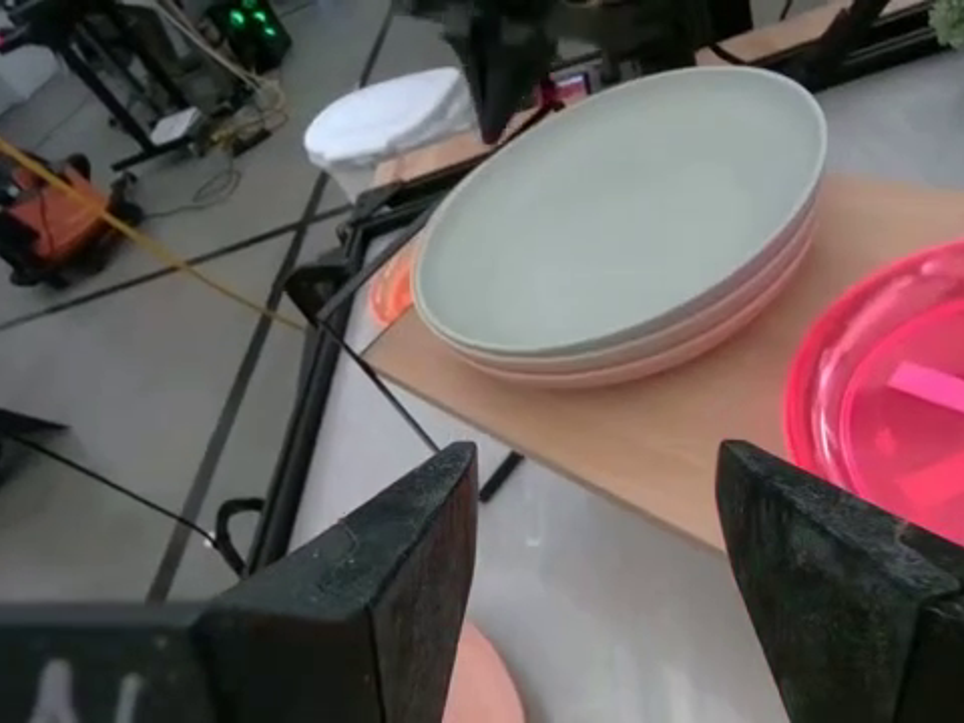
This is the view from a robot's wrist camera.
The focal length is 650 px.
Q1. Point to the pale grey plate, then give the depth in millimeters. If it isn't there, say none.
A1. (x=627, y=201), 338 mm

